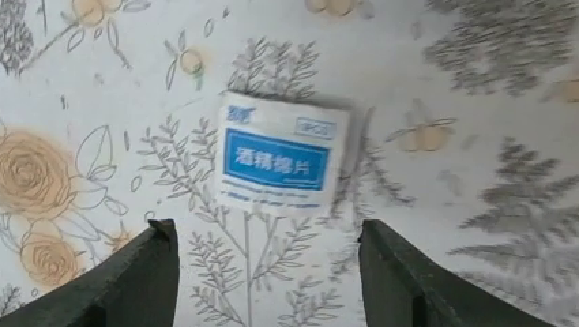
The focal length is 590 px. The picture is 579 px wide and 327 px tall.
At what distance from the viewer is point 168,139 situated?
23.1 cm

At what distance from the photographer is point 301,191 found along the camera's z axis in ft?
0.751

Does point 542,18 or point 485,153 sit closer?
point 542,18

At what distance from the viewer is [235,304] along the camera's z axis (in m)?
0.260

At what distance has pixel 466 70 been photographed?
21.2cm

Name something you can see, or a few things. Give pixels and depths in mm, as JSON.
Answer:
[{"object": "small blue-and-white packet", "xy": [284, 153], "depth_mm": 222}]

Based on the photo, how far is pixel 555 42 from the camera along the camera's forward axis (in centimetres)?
20.6

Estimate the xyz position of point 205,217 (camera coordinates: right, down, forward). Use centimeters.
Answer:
(-3.5, 2.2, 24.4)

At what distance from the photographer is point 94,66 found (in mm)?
221

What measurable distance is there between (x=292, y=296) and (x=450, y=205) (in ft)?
0.256

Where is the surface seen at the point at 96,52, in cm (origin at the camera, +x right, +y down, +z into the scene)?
(-7.3, -4.2, 21.9)

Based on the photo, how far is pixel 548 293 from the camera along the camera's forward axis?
0.808 feet

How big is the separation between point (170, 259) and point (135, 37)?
10.8 centimetres

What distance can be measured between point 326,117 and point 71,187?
0.111 m

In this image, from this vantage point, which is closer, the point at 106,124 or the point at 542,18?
the point at 542,18

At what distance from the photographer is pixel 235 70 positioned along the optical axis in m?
0.218

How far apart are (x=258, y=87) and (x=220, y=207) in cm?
5.4
